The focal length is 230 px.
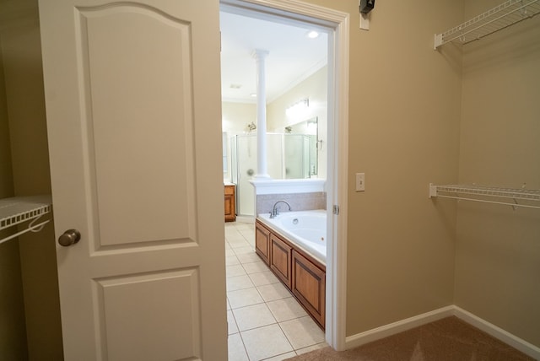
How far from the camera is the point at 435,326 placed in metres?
1.77

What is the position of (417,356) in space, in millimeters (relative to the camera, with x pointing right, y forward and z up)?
(950, 1494, -1135)

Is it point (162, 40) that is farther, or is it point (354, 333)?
point (354, 333)

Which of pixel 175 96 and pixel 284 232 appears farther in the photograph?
pixel 284 232

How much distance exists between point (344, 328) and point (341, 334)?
0.14 feet

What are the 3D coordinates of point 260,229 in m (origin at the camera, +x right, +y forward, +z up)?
(-0.13, 3.10, -0.66)

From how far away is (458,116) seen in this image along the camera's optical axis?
178cm

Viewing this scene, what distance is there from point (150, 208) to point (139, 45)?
2.34ft

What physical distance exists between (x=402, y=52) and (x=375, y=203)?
104 centimetres

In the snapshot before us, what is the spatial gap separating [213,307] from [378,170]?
1.30 m

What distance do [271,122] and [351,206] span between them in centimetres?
445

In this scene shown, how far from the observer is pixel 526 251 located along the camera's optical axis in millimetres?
1478

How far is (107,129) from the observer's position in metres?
0.99

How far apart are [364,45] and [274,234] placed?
75.8 inches

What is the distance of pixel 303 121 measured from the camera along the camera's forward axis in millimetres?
4051

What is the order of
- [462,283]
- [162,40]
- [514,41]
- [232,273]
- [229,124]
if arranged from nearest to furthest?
[162,40] < [514,41] < [462,283] < [232,273] < [229,124]

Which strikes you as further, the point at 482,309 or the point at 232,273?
the point at 232,273

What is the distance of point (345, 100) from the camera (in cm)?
143

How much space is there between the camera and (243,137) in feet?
16.2

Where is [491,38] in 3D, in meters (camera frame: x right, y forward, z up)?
(1.53, 1.60, 0.98)

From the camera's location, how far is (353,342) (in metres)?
1.57

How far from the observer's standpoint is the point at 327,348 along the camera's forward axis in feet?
5.16

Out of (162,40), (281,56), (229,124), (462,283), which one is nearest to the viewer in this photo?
(162,40)
